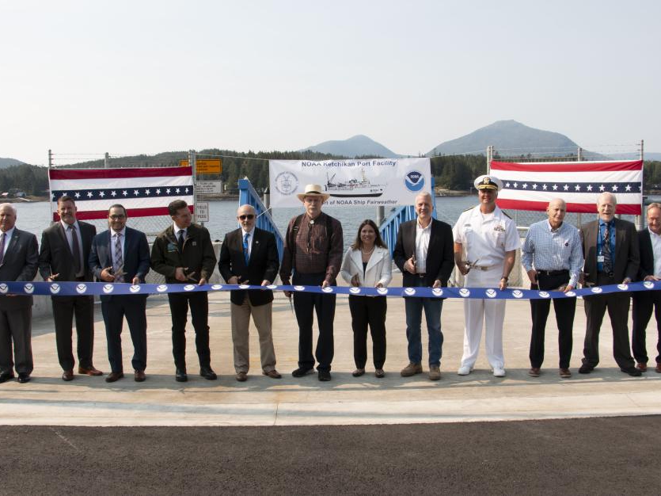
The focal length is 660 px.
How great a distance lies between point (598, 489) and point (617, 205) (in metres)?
9.14

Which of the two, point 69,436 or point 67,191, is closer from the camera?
point 69,436

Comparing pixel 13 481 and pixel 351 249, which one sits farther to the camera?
pixel 351 249

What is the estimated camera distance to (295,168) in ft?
42.8

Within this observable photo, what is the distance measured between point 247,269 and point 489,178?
264 centimetres

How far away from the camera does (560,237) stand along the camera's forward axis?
6655 millimetres

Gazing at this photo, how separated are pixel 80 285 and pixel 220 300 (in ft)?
19.9

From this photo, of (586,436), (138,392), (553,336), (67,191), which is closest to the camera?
(586,436)

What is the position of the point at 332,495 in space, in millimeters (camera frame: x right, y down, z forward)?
(14, 1500, 4004)

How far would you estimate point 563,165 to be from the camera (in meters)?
12.3

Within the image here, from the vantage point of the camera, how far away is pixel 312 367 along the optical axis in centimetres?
692

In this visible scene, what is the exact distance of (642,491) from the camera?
404 centimetres

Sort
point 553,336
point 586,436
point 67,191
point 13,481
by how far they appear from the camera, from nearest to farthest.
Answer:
point 13,481
point 586,436
point 553,336
point 67,191

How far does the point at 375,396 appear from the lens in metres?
6.11

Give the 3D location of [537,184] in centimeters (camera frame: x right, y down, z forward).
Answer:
(395, -121, 1257)

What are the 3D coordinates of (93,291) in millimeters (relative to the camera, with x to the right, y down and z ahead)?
(-2369, 430, 6579)

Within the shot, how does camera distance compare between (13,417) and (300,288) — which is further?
(300,288)

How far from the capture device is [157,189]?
1261 cm

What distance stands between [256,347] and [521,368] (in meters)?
3.20

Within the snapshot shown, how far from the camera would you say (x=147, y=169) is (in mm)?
12466

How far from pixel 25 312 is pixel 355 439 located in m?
3.83

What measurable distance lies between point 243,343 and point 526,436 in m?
2.95

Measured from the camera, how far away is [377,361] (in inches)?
266
